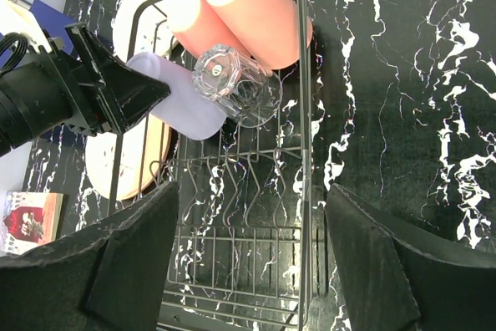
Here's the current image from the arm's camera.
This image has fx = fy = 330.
Q: How far is the dish rack at column 241, row 270 from the end effector fingertips?
A: 12.0 in.
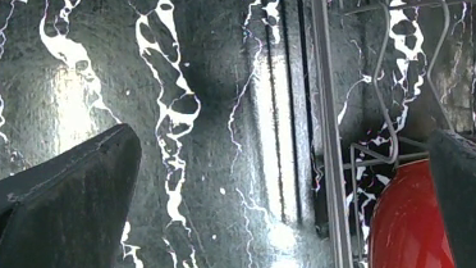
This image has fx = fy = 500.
Q: How far is the dish rack at column 337, row 0 from the end effector fingertips?
A: 7.7 in.
